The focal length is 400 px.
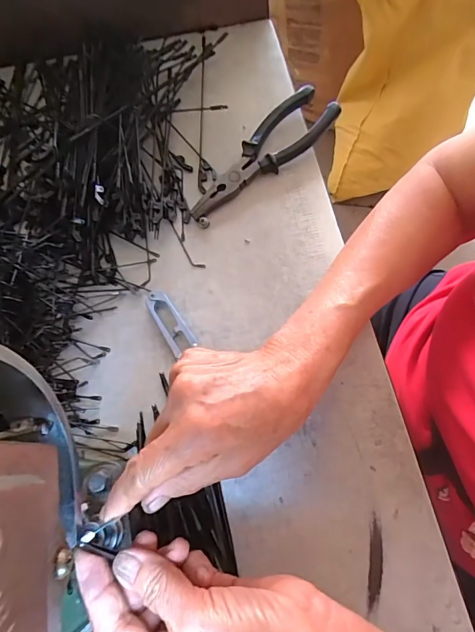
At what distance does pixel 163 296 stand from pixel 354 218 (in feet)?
3.293

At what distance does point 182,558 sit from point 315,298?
179 mm

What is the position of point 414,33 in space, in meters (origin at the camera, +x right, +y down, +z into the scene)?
(0.374, -0.595, 0.789)

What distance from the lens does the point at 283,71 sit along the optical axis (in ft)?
1.404

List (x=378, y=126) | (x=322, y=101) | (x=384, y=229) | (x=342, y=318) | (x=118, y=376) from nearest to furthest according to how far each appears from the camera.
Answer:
(x=342, y=318), (x=384, y=229), (x=118, y=376), (x=378, y=126), (x=322, y=101)

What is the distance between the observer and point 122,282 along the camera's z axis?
1.202ft

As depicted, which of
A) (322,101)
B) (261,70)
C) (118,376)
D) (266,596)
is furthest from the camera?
(322,101)

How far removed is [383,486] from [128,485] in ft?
0.591

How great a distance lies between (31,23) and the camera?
17.22 inches

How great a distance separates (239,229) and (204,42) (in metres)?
0.249

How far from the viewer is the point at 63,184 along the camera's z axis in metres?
0.361

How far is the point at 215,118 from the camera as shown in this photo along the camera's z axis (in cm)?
41.2

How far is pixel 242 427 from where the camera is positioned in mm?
219

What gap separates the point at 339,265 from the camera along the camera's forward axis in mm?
292

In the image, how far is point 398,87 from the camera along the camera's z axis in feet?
2.871

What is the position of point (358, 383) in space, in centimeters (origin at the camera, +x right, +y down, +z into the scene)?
(9.9, 5.4, 31.4)

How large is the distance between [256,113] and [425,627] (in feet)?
1.508

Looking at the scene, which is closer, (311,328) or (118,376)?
(311,328)

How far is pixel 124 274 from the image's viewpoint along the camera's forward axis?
36.8 centimetres

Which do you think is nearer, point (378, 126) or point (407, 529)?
point (407, 529)

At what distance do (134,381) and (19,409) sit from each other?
123 millimetres

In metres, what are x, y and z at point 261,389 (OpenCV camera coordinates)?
(0.015, 0.042, 0.233)

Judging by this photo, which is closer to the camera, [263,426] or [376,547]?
[263,426]
